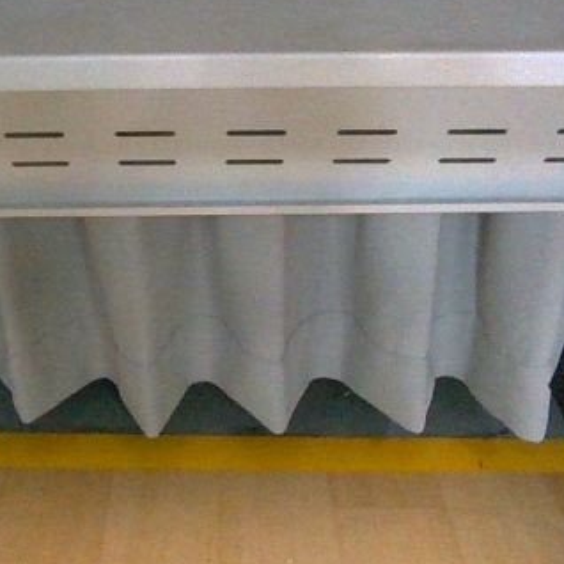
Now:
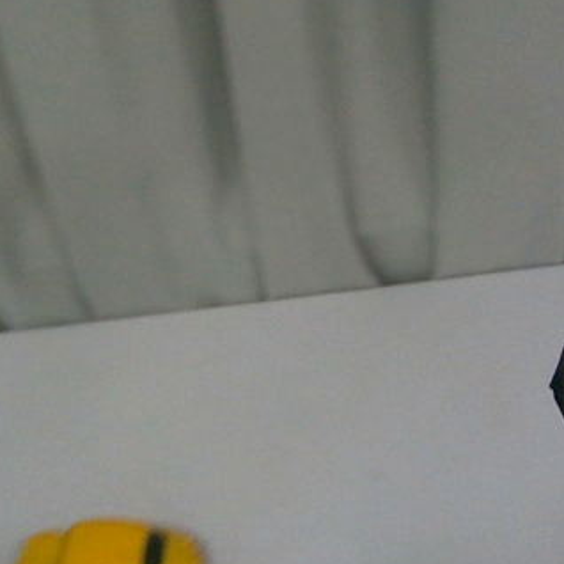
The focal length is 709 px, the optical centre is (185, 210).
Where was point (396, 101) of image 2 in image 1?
hidden
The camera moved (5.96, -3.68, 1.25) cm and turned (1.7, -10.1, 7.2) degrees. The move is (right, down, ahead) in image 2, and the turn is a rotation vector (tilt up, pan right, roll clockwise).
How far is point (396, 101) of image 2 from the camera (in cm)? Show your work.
Match in image 1: hidden, so can't triangulate
Depth by eye ≈ 46.0 cm
